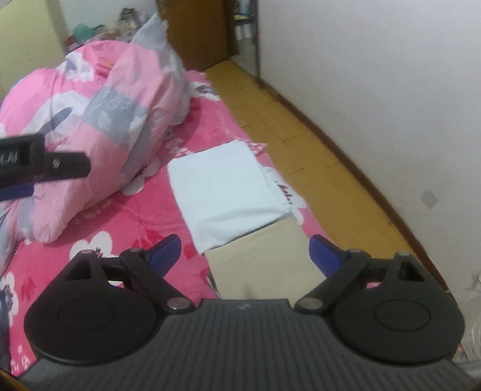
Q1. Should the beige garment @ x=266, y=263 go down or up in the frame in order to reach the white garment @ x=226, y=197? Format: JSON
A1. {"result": "up"}

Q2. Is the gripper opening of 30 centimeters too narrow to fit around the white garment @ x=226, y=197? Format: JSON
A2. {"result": false}

